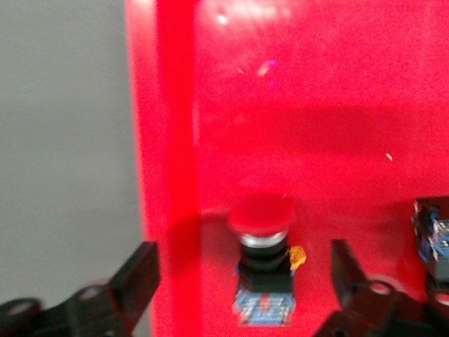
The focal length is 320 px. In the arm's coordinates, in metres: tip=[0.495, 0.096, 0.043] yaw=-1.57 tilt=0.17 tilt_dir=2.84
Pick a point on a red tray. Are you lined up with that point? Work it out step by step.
Red tray: pixel (344, 77)
Spot straight below the gripper: (249, 242)
Gap right in the picture ≈ 0.054 m
Gap up in the picture ≈ 0.091 m
Picture right, in the arm's axes = (cos(yaw), sin(yaw)) = (cos(-1.57), sin(-1.57)) = (0.001, -1.000)
Picture up, in the arm's axes = (-sin(yaw), cos(yaw)) = (1.000, 0.001)
Move = gap right × picture right + gap up × picture up = 0.054 × (0.001, -1.000) + 0.091 × (1.000, 0.001) = (0.091, -0.054) m
Target = tip + move = (0.495, 0.096) + (0.091, -0.054) = (0.586, 0.042) m
Length of the move = √(0.091² + (-0.054)²) = 0.106 m
Lined up (within 0.02 m)? 0.106 ≥ 0.02, so no
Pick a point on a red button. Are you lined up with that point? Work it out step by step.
Red button: pixel (260, 213)
Spot straight below the gripper: (249, 242)
Gap right in the picture ≈ 0.005 m
Gap up in the picture ≈ 0.010 m
Picture right, in the arm's axes = (cos(yaw), sin(yaw)) = (cos(-1.57), sin(-1.57)) = (0.001, -1.000)
Picture up, in the arm's axes = (-sin(yaw), cos(yaw)) = (1.000, 0.001)
Move = gap right × picture right + gap up × picture up = 0.005 × (0.001, -1.000) + 0.010 × (1.000, 0.001) = (0.010, -0.005) m
Target = tip + move = (0.495, 0.096) + (0.010, -0.005) = (0.505, 0.091) m
Length of the move = √(0.010² + (-0.005)²) = 0.011 m
Lined up (within 0.02 m)? 0.011 < 0.02, so yes
